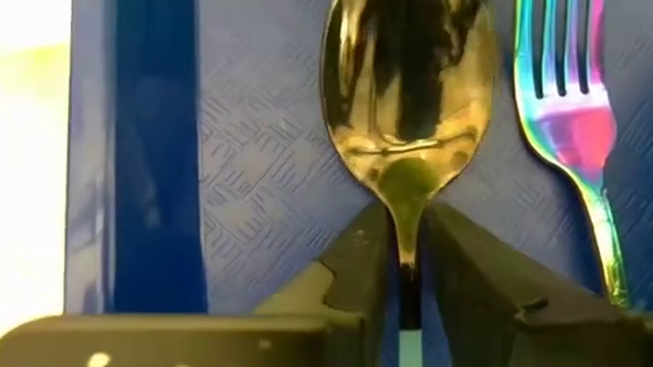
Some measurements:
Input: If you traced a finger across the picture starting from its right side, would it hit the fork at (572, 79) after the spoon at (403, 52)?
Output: No.
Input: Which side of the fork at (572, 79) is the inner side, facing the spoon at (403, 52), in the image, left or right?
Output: Left.
